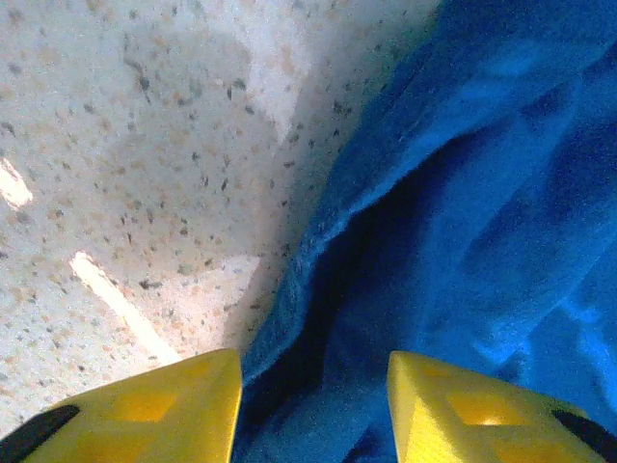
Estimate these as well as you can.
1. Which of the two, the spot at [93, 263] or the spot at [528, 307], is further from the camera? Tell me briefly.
The spot at [528, 307] is the more distant one.
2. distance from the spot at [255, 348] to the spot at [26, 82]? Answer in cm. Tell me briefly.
approx 9.9cm
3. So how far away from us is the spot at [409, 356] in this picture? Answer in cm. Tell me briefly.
I'd say 8.3cm.
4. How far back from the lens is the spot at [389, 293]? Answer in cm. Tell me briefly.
It's about 11.4cm away.
